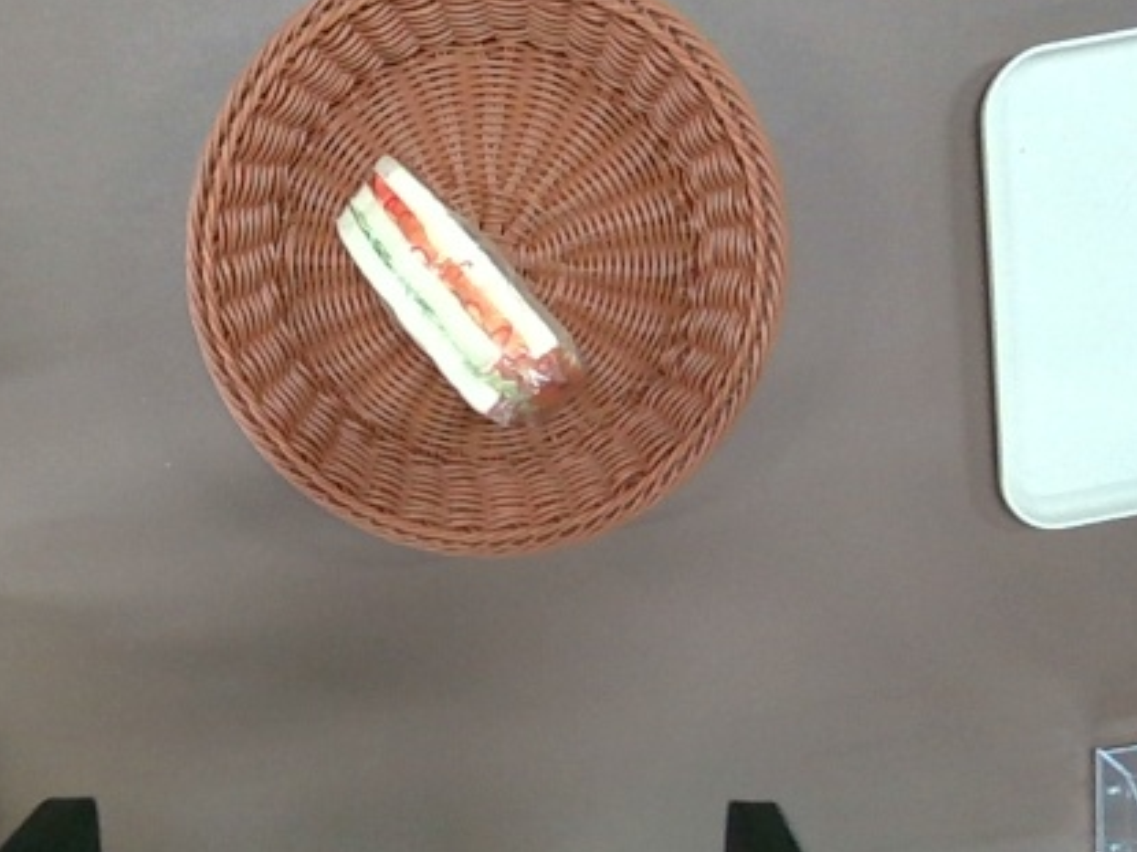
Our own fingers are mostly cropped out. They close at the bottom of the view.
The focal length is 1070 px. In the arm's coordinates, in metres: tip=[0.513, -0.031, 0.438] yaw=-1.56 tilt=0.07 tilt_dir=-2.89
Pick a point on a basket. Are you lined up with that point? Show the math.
Basket: at (302, 395)
Spot straight below the gripper: (459, 394)
Gap right in the picture ≈ -0.083 m
Gap up in the picture ≈ 0.003 m
Picture right, in the arm's axes = (cos(yaw), sin(yaw)) = (cos(-1.56), sin(-1.56)) = (0.011, -1.000)
Picture up, in the arm's axes = (-sin(yaw), cos(yaw)) = (1.000, 0.011)
Move = gap right × picture right + gap up × picture up = -0.083 × (0.011, -1.000) + 0.003 × (1.000, 0.011) = (0.002, 0.083) m
Target = tip + move = (0.513, -0.031) + (0.002, 0.083) = (0.515, 0.052) m
Length of the move = √(0.002² + 0.083²) = 0.083 m
Lined up (within 0.02 m)? 0.083 ≥ 0.02, so no
